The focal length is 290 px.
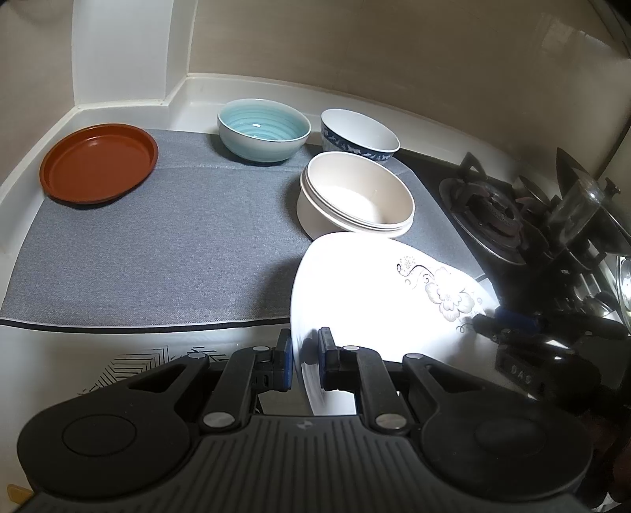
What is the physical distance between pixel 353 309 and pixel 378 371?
0.12 m

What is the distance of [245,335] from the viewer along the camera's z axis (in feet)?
0.70

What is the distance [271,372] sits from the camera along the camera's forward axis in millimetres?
100

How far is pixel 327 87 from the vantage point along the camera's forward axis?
19.28 inches

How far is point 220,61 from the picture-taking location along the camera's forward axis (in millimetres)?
410

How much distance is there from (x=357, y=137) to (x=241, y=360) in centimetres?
40.8

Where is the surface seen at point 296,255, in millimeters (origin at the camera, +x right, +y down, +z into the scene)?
(-14, -10, 278)

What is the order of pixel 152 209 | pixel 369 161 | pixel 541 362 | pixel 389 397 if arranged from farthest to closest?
1. pixel 369 161
2. pixel 152 209
3. pixel 541 362
4. pixel 389 397

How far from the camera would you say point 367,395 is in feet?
0.23

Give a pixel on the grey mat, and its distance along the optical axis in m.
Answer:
(158,256), 0.231 m

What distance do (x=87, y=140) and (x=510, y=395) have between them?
446 millimetres

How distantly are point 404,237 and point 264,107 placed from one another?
26.1cm

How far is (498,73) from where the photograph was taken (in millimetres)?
471

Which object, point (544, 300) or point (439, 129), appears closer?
point (544, 300)

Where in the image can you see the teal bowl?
(264, 133)

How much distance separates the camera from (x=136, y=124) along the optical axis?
326 millimetres

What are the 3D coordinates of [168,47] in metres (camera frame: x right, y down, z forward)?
(-0.182, -0.278, 0.267)

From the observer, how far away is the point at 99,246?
0.705ft

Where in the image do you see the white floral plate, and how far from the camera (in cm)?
(366, 299), 21.1 cm

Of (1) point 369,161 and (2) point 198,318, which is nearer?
(2) point 198,318
